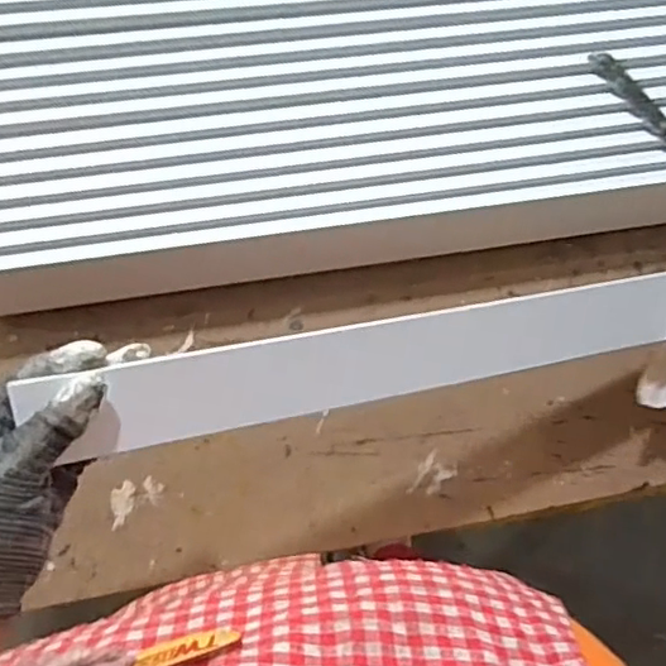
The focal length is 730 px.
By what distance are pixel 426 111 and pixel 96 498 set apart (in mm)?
400

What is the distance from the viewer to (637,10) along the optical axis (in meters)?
0.606

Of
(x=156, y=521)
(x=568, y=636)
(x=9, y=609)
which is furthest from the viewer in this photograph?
(x=156, y=521)

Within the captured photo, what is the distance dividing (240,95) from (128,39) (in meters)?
0.096

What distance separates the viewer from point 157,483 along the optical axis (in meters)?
0.568

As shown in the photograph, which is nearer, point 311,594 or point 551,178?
point 311,594

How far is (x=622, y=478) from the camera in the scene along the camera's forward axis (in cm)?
56.5

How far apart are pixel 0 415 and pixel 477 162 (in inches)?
15.56

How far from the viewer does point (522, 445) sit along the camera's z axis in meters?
0.572

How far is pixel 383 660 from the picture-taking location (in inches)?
8.56

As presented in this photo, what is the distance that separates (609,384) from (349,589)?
0.385 metres

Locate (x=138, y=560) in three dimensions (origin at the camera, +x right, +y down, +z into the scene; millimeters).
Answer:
(-145, 174, 559)

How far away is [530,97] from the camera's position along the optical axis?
59.5 centimetres

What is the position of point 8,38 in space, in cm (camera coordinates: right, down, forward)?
(-24.1, -22.0, 60.1)

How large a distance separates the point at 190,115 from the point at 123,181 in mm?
74

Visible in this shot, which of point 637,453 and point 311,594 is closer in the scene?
point 311,594

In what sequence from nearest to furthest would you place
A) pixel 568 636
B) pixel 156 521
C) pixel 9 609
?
pixel 568 636 → pixel 9 609 → pixel 156 521

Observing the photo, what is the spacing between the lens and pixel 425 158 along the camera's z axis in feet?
1.983

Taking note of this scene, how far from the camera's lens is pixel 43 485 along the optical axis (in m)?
0.415

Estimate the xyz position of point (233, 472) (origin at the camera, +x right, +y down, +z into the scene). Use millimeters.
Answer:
(-75, 108, 564)

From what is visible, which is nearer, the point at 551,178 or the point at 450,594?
the point at 450,594

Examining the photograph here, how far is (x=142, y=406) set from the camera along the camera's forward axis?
1.870 feet

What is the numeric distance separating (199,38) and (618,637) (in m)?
1.439
